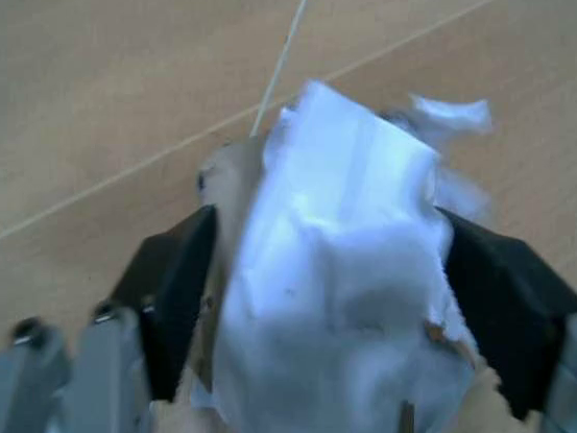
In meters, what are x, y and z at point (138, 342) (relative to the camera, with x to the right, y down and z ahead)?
(-0.036, 0.023, 0.080)

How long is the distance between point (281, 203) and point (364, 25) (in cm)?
14.5

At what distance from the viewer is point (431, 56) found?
0.693 ft

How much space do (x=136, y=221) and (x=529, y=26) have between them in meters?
0.26

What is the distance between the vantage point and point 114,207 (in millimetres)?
189

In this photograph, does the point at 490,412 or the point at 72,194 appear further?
the point at 72,194

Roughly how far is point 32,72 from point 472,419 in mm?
294

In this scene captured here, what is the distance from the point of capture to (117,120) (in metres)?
0.20

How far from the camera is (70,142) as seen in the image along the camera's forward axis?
20.2 centimetres

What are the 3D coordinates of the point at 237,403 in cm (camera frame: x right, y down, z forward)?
(-1.8, 5.0, 12.0)

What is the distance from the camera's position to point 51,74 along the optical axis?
21.6cm

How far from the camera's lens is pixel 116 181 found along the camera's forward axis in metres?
0.19

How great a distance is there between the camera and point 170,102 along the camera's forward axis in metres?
0.21

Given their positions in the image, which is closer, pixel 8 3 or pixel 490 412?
pixel 490 412

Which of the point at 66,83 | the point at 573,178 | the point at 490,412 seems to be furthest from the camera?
the point at 66,83

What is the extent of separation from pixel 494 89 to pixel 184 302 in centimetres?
20.2

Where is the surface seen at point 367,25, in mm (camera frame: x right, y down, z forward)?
(52, -93, 220)

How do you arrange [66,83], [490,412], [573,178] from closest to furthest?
1. [490,412]
2. [573,178]
3. [66,83]

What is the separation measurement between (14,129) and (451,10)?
28.3 cm

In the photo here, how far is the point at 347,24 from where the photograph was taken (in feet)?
0.72

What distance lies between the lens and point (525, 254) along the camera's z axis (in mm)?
98

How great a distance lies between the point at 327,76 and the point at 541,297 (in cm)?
15.4

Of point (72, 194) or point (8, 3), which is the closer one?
point (72, 194)
